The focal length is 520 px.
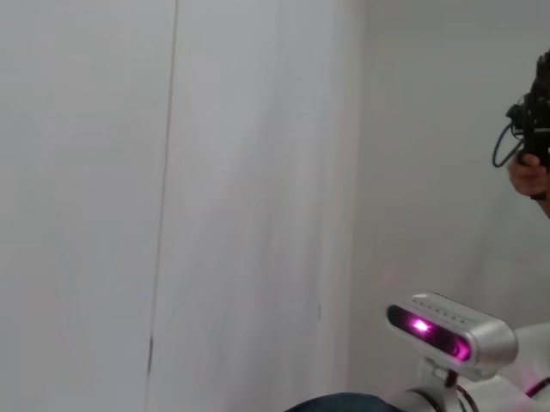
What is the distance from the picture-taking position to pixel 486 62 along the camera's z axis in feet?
4.92

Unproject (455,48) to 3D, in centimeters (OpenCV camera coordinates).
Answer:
(54.0, -46.7, 153.9)

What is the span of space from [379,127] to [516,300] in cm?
62.6

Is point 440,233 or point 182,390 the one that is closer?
point 182,390

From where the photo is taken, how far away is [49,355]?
19.71 inches

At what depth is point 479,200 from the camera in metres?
1.48

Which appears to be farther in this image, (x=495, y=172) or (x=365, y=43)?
(x=365, y=43)

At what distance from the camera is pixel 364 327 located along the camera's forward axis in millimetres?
1576

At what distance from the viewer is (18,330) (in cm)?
46.7

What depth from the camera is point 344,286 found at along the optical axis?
1479 millimetres

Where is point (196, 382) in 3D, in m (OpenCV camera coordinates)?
(-0.104, 0.248, 0.748)

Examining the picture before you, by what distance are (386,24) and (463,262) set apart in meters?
0.76

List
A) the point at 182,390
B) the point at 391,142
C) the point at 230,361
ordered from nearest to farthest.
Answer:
the point at 182,390 < the point at 230,361 < the point at 391,142

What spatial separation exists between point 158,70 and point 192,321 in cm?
34.1

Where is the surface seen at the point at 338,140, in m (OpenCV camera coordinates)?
(0.184, -0.183, 1.404)

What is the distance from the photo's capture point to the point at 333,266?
4.544 ft

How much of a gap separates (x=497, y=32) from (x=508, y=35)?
3.2 cm

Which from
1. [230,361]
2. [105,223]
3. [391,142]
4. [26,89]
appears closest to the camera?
[26,89]

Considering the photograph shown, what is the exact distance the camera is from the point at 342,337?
1.46m

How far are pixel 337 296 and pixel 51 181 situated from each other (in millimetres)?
1029

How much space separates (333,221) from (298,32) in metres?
0.50

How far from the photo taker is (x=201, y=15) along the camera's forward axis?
748mm

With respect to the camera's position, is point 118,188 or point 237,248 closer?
point 118,188
